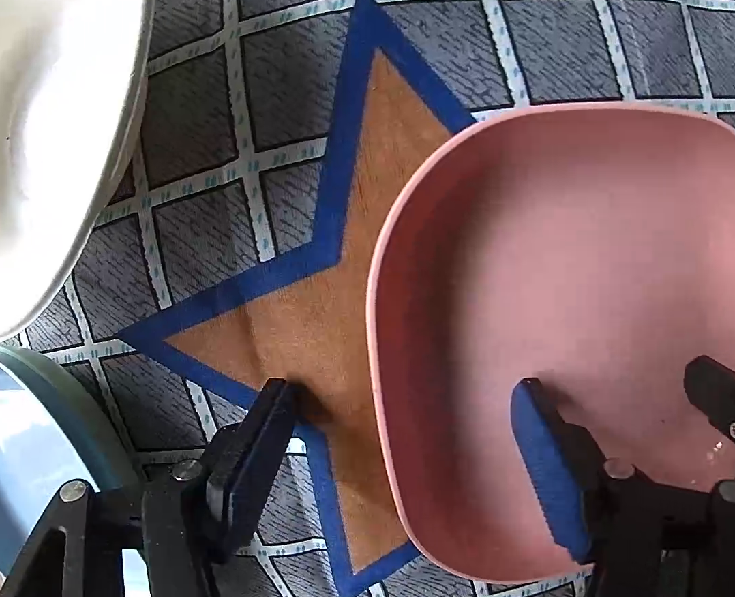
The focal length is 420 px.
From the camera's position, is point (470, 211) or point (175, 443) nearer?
point (470, 211)

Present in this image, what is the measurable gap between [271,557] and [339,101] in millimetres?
201

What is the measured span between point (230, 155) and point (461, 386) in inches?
4.37

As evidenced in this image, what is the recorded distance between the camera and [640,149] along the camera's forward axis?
101 millimetres

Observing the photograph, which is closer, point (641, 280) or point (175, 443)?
point (641, 280)

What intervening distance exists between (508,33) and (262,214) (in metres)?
0.112

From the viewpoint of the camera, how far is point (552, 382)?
12.3 centimetres

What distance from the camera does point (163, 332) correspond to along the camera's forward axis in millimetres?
151

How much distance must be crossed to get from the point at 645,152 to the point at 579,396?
0.268 ft

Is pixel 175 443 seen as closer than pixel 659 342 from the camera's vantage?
No

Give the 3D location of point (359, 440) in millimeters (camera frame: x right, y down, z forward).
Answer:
(-4, 55, 156)

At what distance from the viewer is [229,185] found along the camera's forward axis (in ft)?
0.457

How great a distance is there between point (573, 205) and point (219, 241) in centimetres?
11.9

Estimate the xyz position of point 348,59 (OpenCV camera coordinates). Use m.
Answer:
(-0.008, -0.083, 0.129)

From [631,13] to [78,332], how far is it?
27.6cm

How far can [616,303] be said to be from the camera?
0.380 feet

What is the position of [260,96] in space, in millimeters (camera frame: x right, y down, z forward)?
(-40, -71, 133)

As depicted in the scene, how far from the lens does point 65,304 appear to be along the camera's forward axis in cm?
15.1

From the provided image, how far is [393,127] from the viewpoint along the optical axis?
134mm

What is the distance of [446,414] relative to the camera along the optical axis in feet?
0.416

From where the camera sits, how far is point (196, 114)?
0.134 metres
